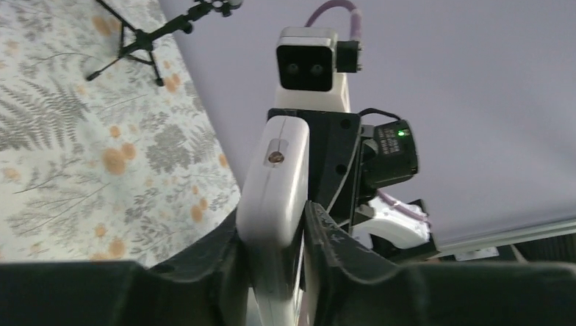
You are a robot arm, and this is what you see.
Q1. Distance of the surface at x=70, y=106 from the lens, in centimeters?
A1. 47 cm

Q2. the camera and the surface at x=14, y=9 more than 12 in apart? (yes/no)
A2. yes

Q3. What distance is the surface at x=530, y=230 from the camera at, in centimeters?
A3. 80 cm

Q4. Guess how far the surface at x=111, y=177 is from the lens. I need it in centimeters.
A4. 50 cm

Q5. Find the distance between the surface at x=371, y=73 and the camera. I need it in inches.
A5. 30 in

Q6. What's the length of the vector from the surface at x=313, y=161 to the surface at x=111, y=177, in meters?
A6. 0.41 m

